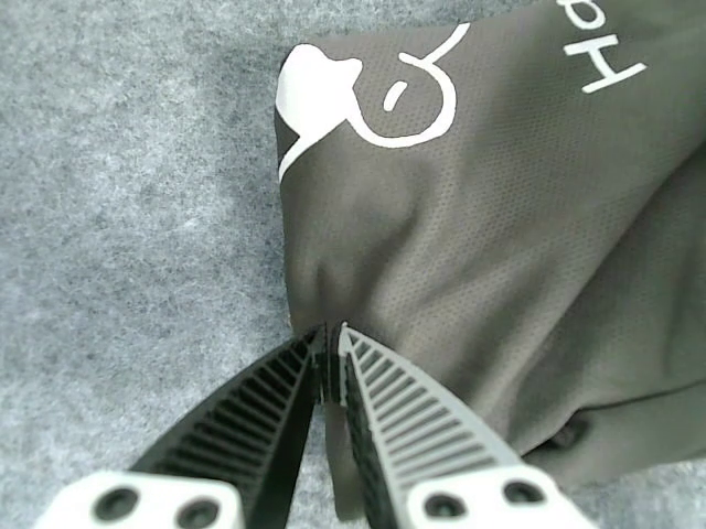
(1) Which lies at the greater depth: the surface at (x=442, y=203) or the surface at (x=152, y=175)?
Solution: surface at (x=152, y=175)
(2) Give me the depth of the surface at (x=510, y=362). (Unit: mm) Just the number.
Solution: 143
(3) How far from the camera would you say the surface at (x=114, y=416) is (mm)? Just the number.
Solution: 157
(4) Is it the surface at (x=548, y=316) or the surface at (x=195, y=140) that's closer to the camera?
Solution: surface at (x=548, y=316)
